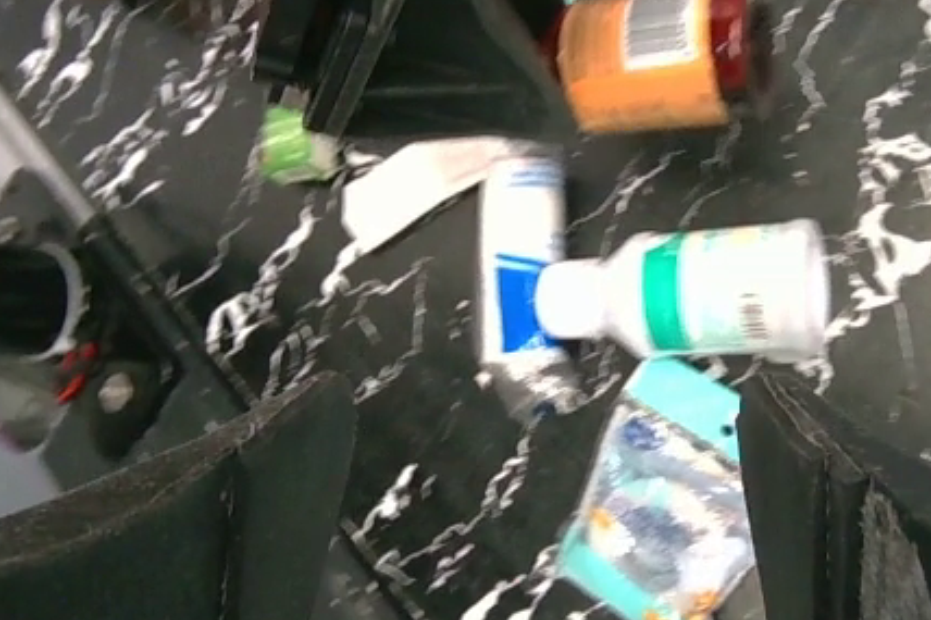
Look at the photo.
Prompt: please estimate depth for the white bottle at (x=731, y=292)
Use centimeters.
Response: 27.7 cm from the camera.

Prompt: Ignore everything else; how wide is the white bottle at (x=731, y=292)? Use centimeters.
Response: Probably around 4.1 cm.

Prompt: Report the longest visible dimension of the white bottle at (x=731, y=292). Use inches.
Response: I'd put the white bottle at (x=731, y=292) at 4.1 in.

